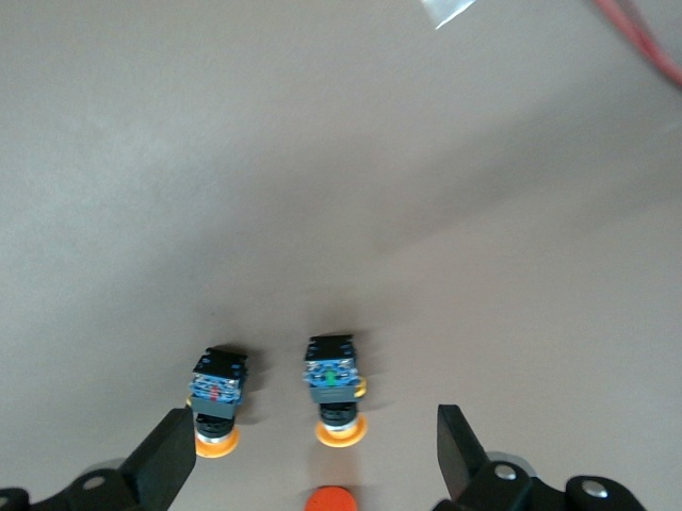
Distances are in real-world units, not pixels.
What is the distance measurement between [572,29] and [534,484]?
0.223m

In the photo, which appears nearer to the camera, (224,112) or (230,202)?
(224,112)

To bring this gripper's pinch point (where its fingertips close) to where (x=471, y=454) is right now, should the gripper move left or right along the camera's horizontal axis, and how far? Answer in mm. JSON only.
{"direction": "right", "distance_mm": 46}

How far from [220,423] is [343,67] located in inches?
10.31

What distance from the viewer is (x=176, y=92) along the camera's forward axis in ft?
0.784

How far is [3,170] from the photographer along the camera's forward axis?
26.4cm

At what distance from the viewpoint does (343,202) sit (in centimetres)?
26.1

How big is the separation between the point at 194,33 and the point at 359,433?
28.5cm

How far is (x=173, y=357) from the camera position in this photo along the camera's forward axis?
0.320m

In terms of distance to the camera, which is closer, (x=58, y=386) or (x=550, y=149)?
(x=550, y=149)

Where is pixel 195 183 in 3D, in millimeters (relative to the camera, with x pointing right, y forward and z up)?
(-94, 261, 49)

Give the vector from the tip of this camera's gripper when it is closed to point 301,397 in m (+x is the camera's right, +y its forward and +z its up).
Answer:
(-0.024, 0.167, -0.048)

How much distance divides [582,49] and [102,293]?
34.3 centimetres

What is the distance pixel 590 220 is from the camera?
0.844 ft

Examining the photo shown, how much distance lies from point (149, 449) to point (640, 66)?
0.945ft

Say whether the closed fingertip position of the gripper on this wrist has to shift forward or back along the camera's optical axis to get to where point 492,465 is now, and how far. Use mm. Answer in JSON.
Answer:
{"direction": "back", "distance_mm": 55}

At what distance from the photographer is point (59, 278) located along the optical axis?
0.970ft

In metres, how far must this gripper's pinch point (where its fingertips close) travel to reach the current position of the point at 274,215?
0.142

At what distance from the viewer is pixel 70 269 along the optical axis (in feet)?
0.958

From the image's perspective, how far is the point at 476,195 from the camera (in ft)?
0.836

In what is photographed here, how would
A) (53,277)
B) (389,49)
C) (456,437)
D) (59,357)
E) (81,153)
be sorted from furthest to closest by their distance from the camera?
(59,357)
(53,277)
(81,153)
(389,49)
(456,437)

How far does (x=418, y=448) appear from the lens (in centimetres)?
34.6

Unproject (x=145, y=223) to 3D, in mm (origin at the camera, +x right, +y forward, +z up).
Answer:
(-133, 274, 25)

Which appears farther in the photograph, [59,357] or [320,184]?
[59,357]

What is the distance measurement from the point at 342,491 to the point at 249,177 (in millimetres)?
287

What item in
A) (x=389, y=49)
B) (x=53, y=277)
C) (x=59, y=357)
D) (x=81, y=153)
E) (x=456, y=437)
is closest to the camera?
(x=456, y=437)

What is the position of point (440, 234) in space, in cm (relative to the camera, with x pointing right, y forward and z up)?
(6.2, 26.7, 1.6)
